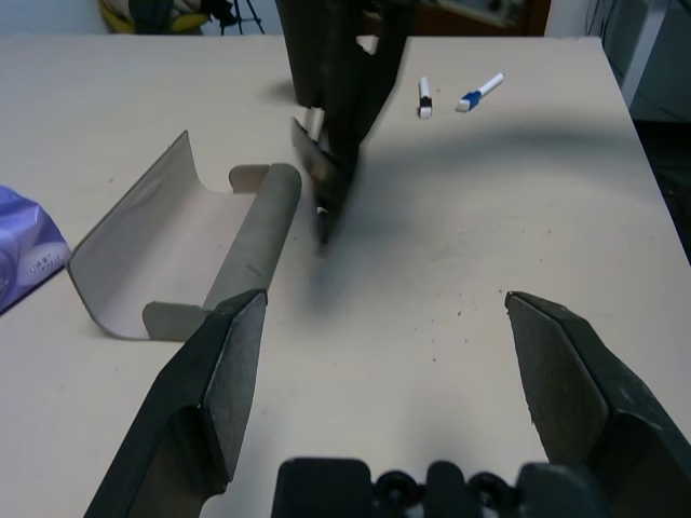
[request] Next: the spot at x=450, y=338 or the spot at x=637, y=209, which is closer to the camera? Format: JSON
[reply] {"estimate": "spot at x=450, y=338"}
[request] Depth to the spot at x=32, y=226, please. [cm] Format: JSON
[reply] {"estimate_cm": 24.7}
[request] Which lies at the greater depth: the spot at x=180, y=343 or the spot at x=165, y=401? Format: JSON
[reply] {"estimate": "spot at x=180, y=343"}
